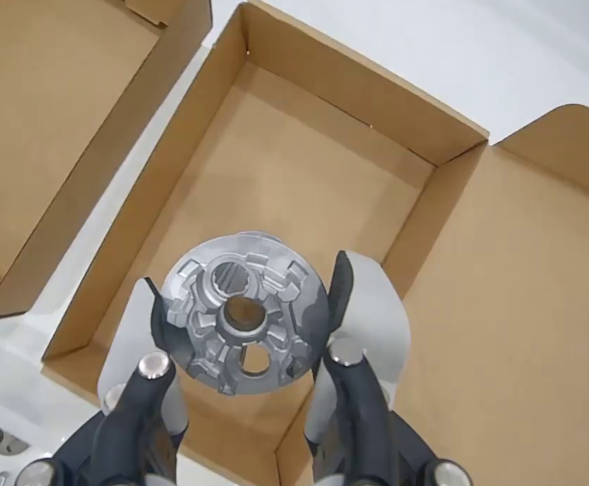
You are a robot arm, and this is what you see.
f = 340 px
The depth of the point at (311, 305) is 4.3 inches.
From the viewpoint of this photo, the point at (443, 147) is 11.7 inches away.
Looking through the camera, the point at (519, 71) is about 13.8 inches away.
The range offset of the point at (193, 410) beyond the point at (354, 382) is 8.1 inches.
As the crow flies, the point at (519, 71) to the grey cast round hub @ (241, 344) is 15.4 inches.
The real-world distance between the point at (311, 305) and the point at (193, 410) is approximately 9.5 inches.
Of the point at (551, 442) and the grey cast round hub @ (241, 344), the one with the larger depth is the point at (551, 442).
